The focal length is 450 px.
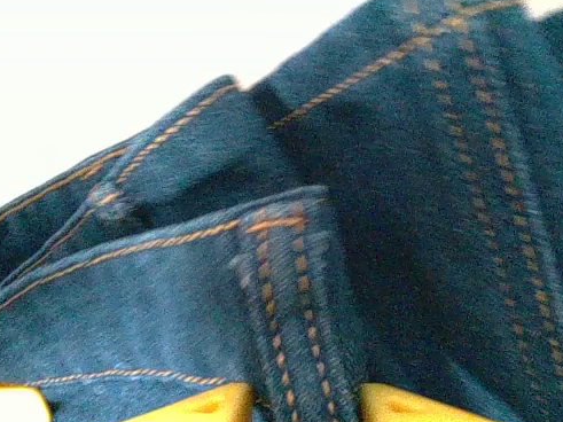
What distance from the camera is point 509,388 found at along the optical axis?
0.095 meters

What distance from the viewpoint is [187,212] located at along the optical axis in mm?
124

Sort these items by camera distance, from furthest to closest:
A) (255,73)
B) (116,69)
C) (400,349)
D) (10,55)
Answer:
(10,55) > (116,69) > (255,73) > (400,349)

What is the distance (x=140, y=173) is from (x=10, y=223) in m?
0.076

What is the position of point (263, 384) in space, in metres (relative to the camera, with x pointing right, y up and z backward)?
(-0.004, -0.037, -0.095)

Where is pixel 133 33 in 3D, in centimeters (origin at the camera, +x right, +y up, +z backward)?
(-4.9, 5.9, -15.5)

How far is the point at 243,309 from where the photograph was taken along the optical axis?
97 mm

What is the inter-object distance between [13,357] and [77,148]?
0.253 feet

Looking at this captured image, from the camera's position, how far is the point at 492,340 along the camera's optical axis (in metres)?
0.094

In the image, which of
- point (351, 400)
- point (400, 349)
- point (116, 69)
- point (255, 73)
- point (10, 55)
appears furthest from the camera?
point (10, 55)

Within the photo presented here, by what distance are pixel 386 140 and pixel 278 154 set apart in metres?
0.029

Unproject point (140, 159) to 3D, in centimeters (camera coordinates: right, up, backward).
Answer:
(-3.6, 1.3, -11.9)

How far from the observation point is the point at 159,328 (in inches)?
4.72

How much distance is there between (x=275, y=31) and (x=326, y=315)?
3.26 inches

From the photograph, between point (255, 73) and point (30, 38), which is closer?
point (255, 73)

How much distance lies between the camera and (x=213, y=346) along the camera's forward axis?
0.108 meters

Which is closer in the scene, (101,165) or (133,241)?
(133,241)

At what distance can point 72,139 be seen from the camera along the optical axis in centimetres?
17.6

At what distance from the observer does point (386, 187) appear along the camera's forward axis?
0.337 ft

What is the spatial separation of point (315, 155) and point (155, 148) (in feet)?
0.134

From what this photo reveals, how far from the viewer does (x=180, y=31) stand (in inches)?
5.72

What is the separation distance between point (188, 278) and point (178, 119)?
39mm
